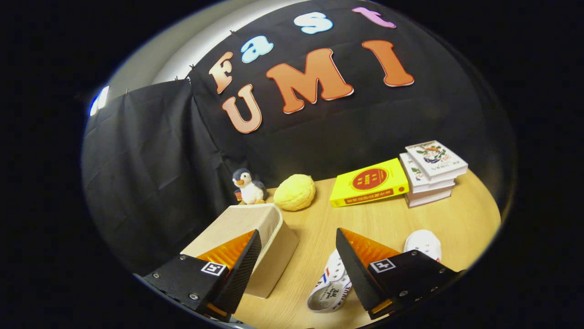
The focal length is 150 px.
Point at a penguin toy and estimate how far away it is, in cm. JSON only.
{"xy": [248, 187], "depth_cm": 69.5}
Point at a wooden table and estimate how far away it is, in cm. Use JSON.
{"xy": [392, 219], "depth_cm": 33.2}
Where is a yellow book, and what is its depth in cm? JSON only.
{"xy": [369, 183], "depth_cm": 44.6}
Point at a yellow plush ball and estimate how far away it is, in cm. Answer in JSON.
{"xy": [295, 192], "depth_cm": 51.9}
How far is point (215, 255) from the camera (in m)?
0.085
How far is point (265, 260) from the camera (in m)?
0.255
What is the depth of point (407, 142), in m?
0.541
